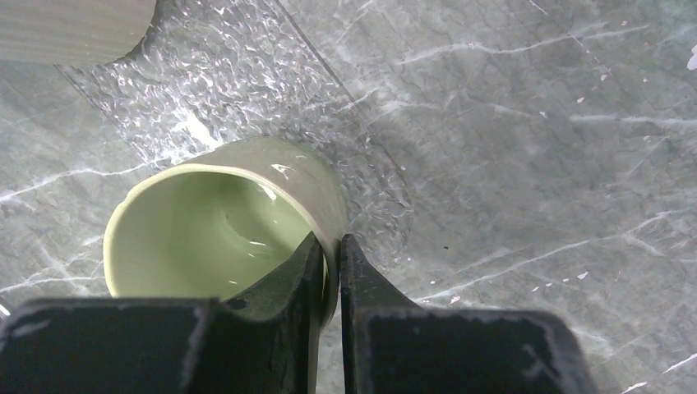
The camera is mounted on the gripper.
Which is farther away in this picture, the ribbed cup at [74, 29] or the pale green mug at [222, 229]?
My answer is the pale green mug.
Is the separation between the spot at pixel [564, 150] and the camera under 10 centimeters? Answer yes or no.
No
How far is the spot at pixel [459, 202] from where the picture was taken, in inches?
Its depth is about 8.4 inches.
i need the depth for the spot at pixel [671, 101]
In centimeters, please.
Its depth is about 19.5 centimeters.
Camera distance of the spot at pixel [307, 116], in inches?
The camera is 8.0 inches from the spot at pixel [307, 116].
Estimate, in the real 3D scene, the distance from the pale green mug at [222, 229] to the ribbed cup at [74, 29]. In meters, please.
Somewhere around 0.108 meters.
